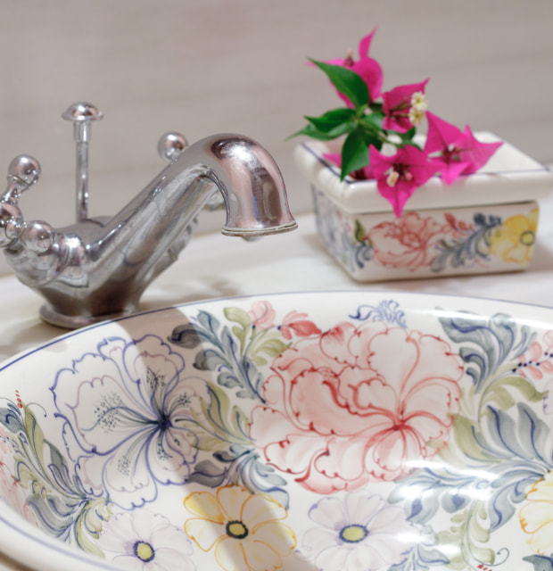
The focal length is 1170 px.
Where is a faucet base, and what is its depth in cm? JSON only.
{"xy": [79, 318], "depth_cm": 58.5}
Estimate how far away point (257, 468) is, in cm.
56.7
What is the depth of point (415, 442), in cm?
57.7
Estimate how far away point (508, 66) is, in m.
0.830
